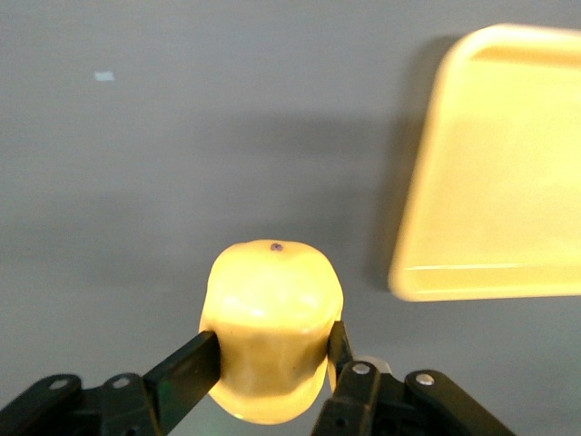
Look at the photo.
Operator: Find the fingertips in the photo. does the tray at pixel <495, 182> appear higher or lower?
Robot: higher
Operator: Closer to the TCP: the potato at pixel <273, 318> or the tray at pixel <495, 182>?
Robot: potato
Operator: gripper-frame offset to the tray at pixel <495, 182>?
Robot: right by 0.213 m / up by 0.085 m / forward by 0.196 m
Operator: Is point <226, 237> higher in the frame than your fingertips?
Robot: yes
